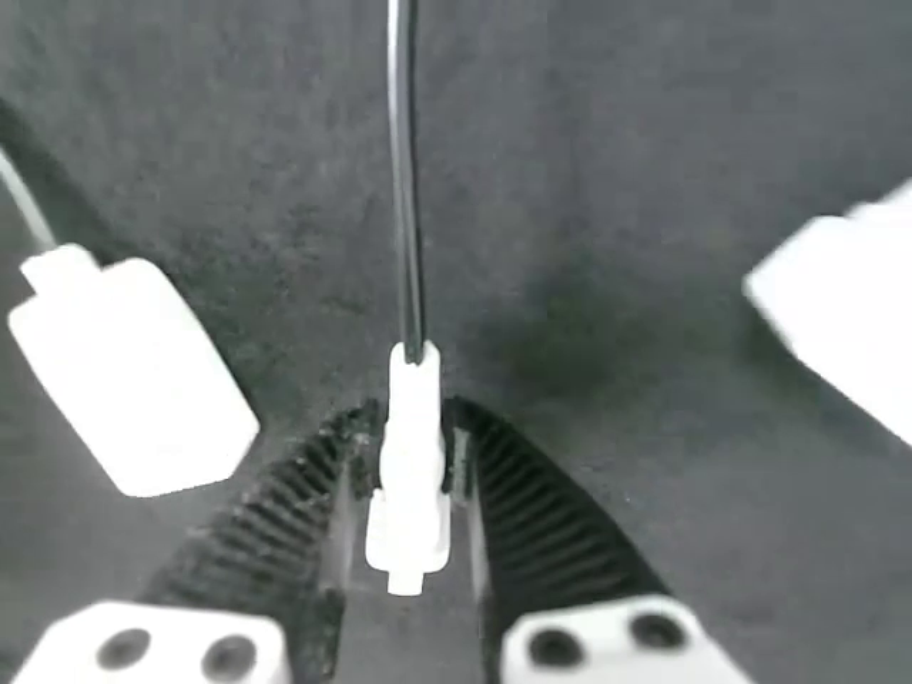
Q: Would the small white plug at 118,349 have to shift left in the image to move horizontally toward the white plastic two-prong plug at 422,520?
A: No
Q: If the image were rotated 180 degrees, which side of the small white plug at 118,349 would the white plastic two-prong plug at 422,520 be on, right or left?
A: Left
